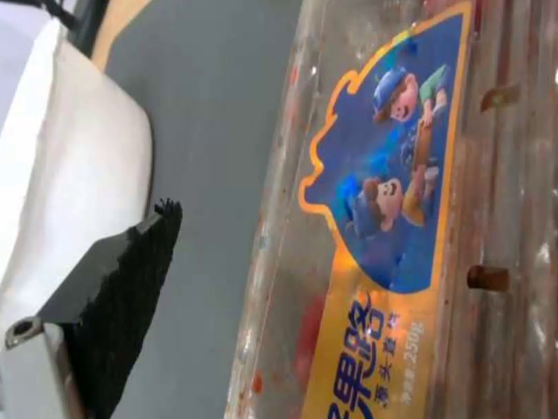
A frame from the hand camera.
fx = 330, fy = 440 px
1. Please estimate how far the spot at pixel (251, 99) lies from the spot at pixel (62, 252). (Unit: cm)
16.4 cm
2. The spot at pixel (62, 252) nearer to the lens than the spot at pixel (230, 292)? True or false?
false
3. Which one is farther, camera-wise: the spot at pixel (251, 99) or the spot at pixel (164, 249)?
It's the spot at pixel (251, 99).
